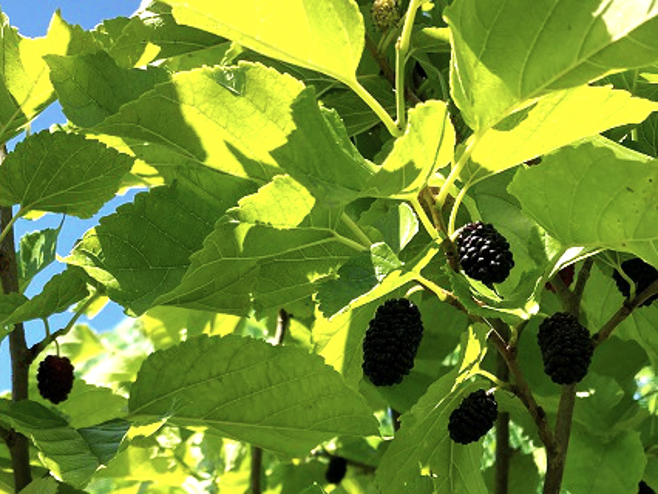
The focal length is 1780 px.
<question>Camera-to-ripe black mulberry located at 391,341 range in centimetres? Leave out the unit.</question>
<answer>51.0</answer>
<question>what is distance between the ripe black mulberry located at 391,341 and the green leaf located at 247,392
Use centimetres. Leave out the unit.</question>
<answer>5.8</answer>
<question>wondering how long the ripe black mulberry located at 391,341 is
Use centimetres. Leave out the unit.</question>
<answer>2.6</answer>
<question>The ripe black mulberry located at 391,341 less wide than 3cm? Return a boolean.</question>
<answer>True</answer>
